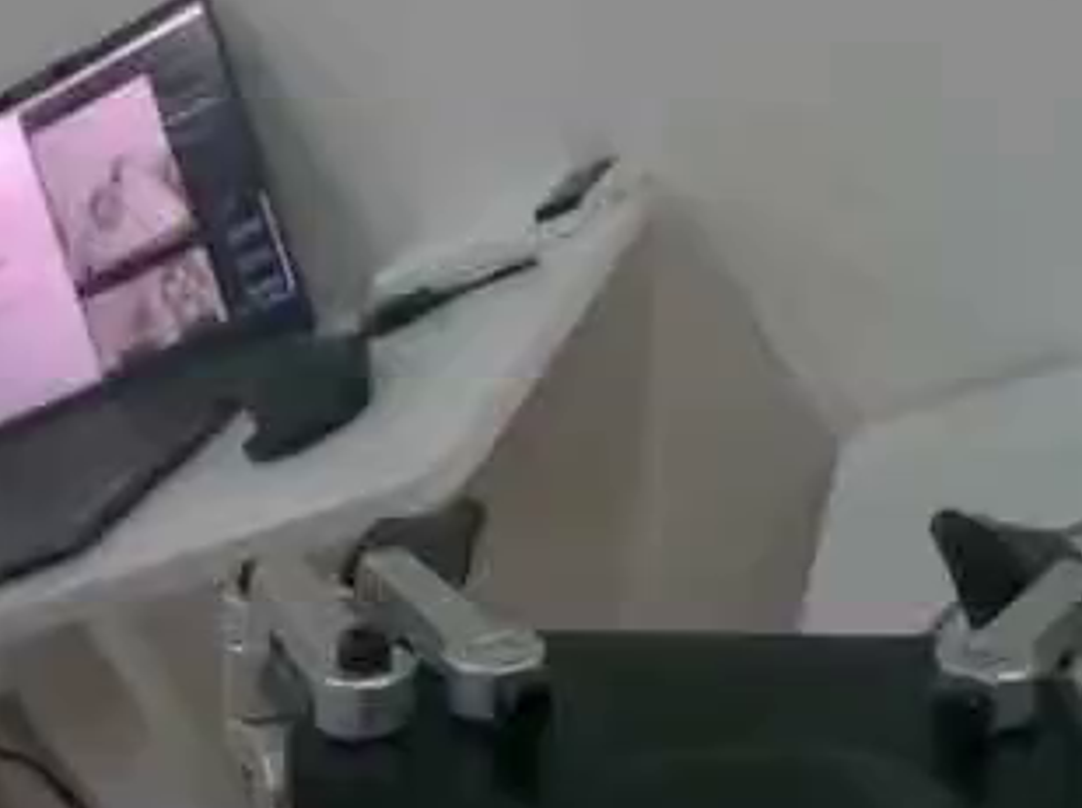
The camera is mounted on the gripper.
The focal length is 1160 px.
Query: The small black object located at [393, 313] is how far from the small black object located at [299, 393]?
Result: 14.4 cm
